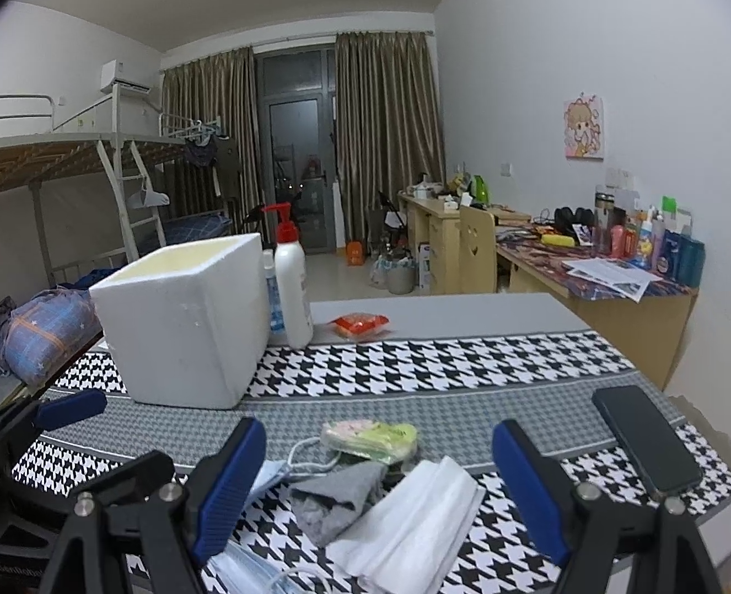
What depth would a depth sensor at the camera report for pixel 397,482? Answer in metres.
0.24
From the camera, how far is pixel 551,72? Answer in metres.
1.26
Checking: how far is pixel 151,410 from my camera right now? Answer in metres.
0.33
Tell me the distance from the viewpoint to pixel 504,211. Answer in metres.
1.91
Compute the depth of pixel 234,508 in camera coordinates. Answer in metres.
0.08
